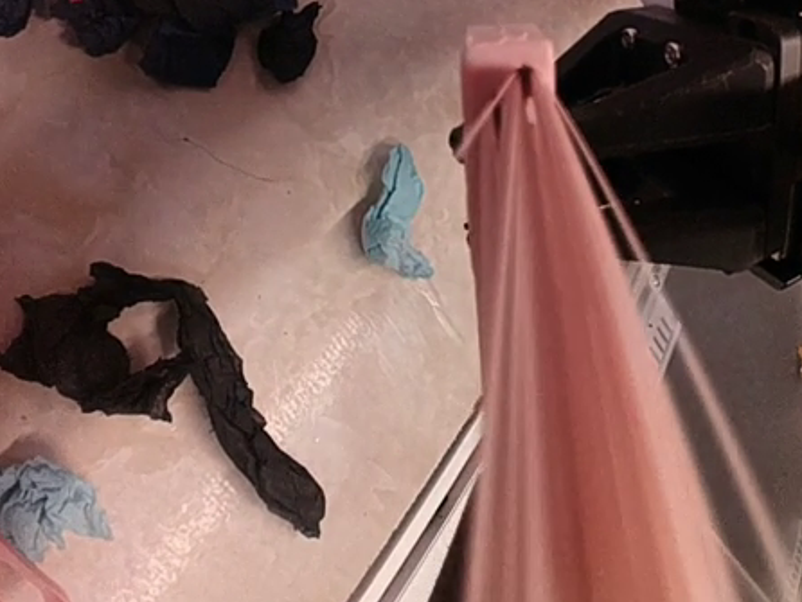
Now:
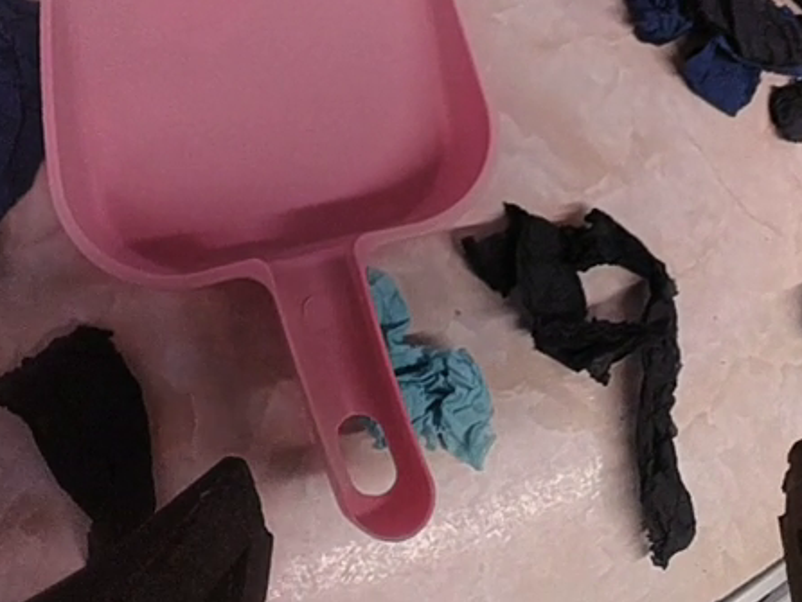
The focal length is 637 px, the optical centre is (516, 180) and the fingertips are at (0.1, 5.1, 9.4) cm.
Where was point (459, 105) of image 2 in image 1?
out of view
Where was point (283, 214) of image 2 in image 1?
out of view
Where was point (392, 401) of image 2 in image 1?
[3, 546]
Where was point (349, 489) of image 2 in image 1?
out of view
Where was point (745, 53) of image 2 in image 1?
[197, 26]
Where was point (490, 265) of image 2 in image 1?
[23, 369]
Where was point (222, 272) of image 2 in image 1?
out of view
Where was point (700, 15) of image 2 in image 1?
[138, 10]
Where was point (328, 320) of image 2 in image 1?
out of view
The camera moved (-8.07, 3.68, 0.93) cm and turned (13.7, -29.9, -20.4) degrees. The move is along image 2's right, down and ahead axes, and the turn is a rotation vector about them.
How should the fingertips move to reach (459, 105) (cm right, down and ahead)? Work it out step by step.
In image 1: out of view, so can't triangulate
Estimated depth ≈ 22.1 cm
Right of the camera = (x − centre x) × depth ÷ focal length = (459 − 516) × 22.1 ÷ 637 = -2.0 cm
Down from the camera = (y − centre y) × depth ÷ focal length = (105 − 180) × 22.1 ÷ 637 = -2.6 cm
Offset = (right, down, depth) − fingertips = (-2.0, -2.6, 22.1) − (0.1, 5.1, 9.4) = (-2.1, -7.7, 12.7) cm
Between the fingers? no
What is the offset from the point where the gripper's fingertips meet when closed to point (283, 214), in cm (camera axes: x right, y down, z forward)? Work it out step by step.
In image 1: out of view, so can't triangulate
Estimated depth ≈ 19.6 cm
Right of the camera ≈ -7.5 cm
Down from the camera ≈ 1.1 cm
Offset = (right, down, depth) − fingertips = (-7.5, 1.1, 19.6) − (0.1, 5.1, 9.4) = (-7.6, -4.0, 10.2) cm
Between the fingers? no
